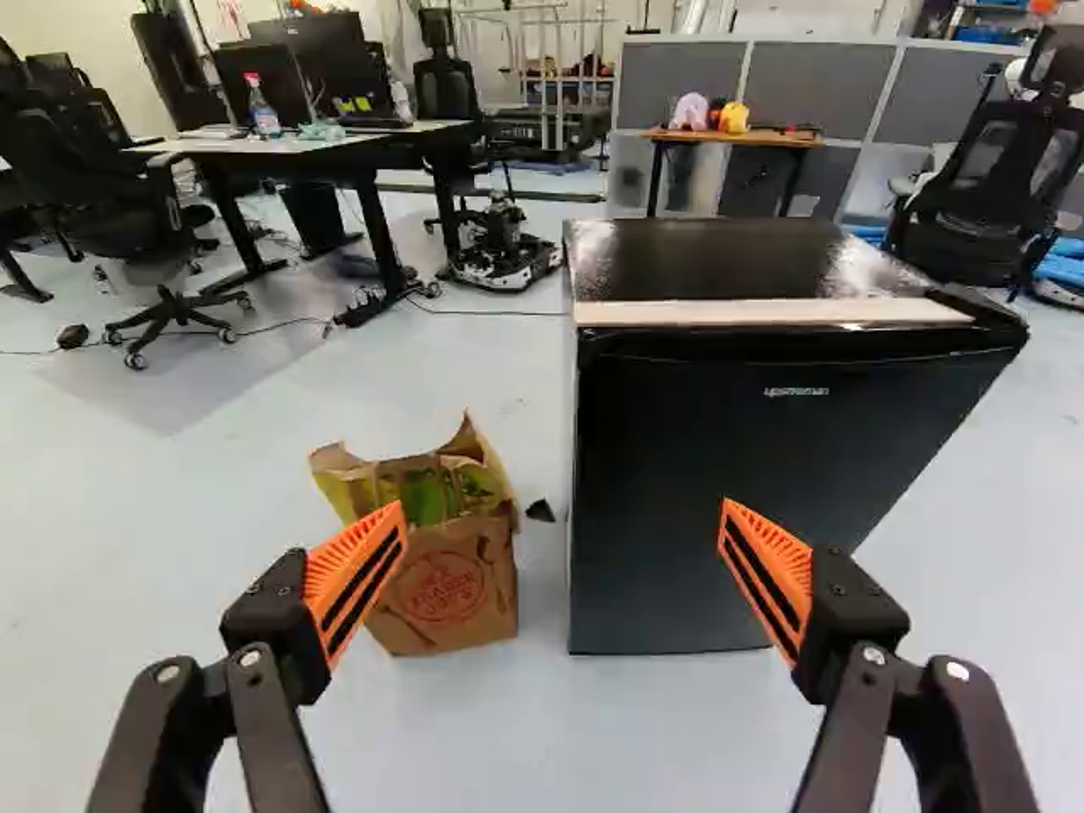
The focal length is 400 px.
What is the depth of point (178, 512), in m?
1.163
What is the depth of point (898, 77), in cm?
224.7
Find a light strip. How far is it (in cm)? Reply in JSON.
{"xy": [764, 312], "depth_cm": 41.2}
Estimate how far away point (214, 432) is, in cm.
142.5
